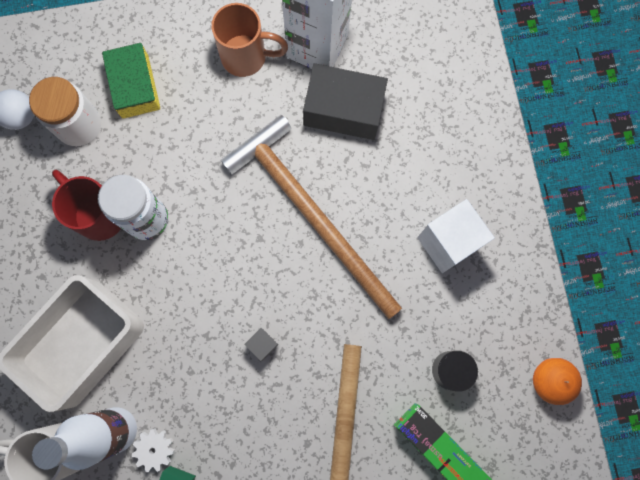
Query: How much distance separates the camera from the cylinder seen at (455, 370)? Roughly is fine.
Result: 87 cm
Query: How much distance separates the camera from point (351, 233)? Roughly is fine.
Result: 95 cm
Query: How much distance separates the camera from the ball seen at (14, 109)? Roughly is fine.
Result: 92 cm
